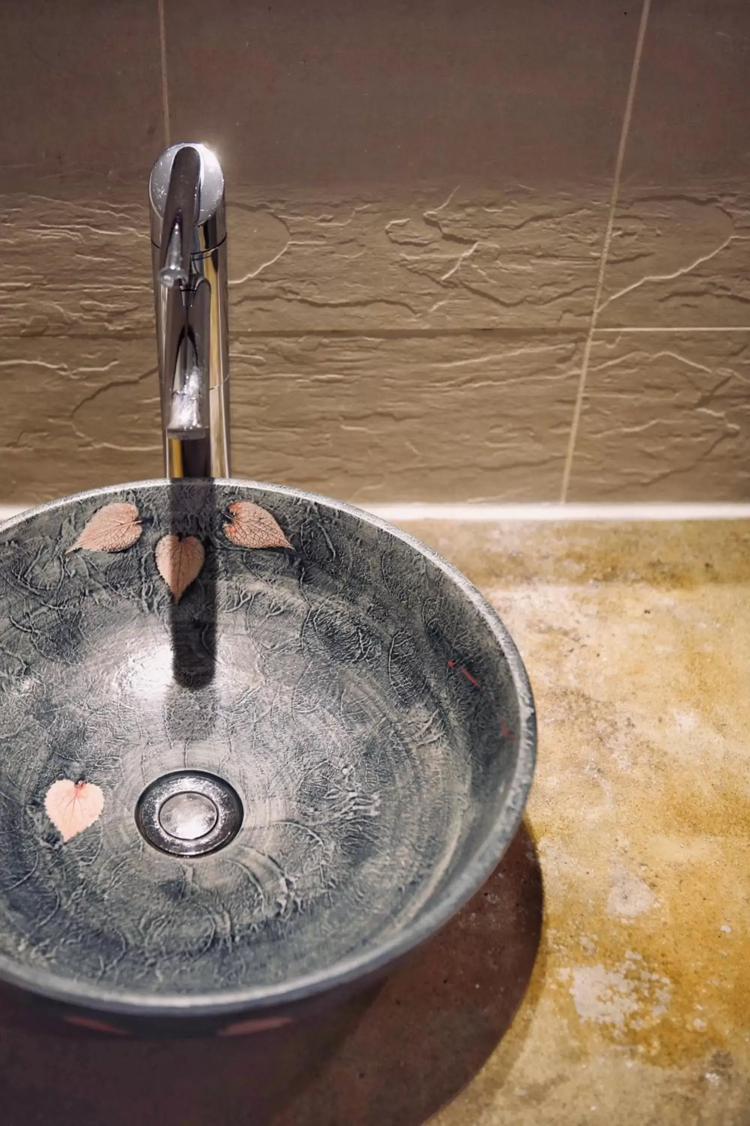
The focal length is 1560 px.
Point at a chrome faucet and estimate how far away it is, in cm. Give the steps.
Location: (191, 309)
Edges: (185, 144), (198, 475)
Span in pixels = √((198 − 185)² + (475 − 144)²) = 331 px
Real span ≈ 20.2 cm
Depth = focal length × real span ÷ span in pixels = 1560 × 20.2 ÷ 331 = 95.2 cm
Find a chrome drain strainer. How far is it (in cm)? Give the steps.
Location: (189, 813)
Edges: (135, 814), (242, 812)
Span in pixels = √((242 − 135)² + (814 − 812)²) = 107 px
Real span ≈ 6.7 cm
Depth = focal length × real span ÷ span in pixels = 1560 × 6.7 ÷ 107 = 97.7 cm
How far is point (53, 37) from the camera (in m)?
1.103
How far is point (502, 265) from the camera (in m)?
1.233
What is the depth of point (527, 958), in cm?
100.1
